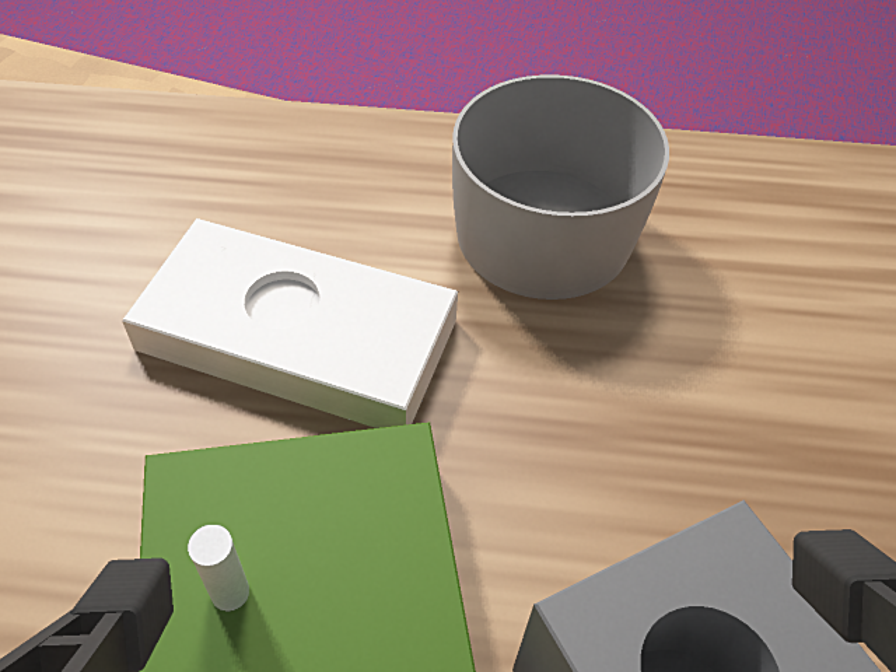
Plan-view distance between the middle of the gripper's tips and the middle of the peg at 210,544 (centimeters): 5 centimetres
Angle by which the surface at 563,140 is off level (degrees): 85°
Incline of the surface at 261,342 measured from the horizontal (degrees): 0°
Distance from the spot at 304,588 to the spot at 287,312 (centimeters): 8 centimetres
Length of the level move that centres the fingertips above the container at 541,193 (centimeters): 13 centimetres
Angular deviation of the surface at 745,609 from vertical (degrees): 90°
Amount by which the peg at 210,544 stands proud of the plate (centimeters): 2 centimetres
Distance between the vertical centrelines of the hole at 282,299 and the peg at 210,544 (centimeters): 8 centimetres
